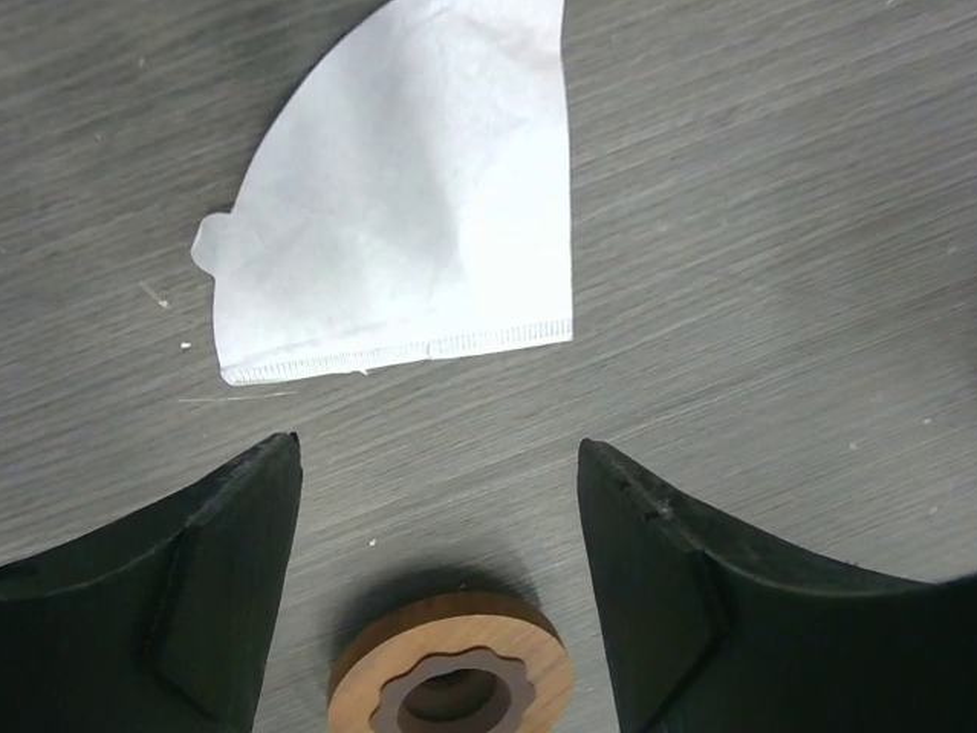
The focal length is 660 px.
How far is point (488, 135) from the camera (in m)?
0.190
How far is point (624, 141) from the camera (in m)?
0.200
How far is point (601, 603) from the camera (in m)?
0.121
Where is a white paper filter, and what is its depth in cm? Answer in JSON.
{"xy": [383, 254], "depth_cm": 20.1}
